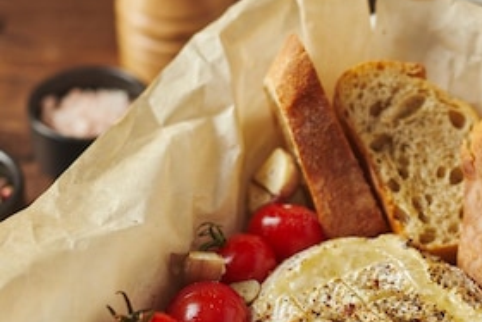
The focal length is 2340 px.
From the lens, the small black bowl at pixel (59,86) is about 111.6 cm away.
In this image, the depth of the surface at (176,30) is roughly 115.6 cm.
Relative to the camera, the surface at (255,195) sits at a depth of 99.1 cm.
